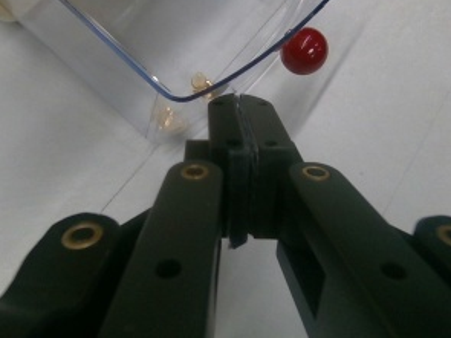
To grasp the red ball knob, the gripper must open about 1.7 centimetres.
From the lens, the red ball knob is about 12.2 centimetres away.
